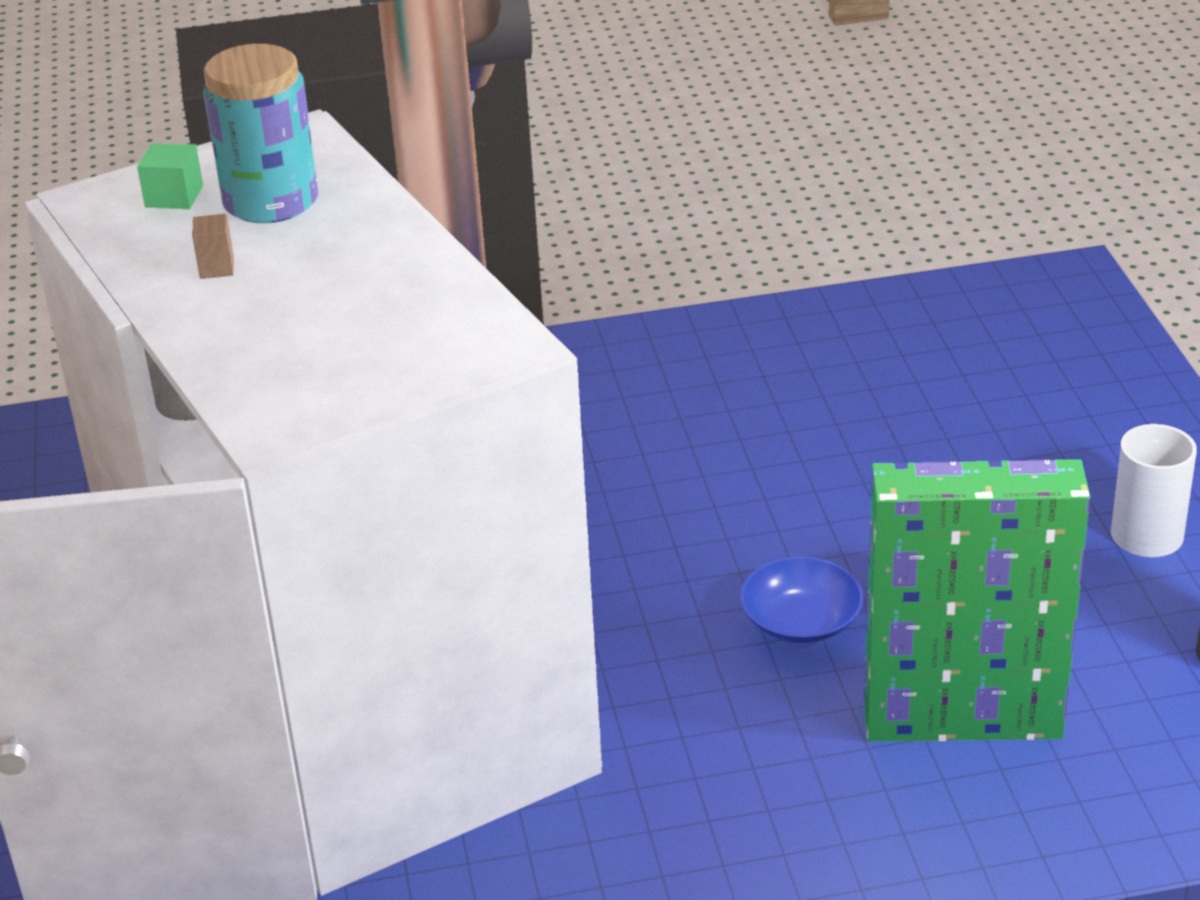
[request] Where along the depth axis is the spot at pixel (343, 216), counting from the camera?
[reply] Approx. 1.98 m
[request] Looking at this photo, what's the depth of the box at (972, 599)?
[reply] Approx. 1.97 m
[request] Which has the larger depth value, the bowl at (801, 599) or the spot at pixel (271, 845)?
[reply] The bowl at (801, 599)
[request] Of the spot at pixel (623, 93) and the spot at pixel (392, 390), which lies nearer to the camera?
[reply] The spot at pixel (392, 390)
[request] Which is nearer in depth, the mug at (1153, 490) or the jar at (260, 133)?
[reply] The jar
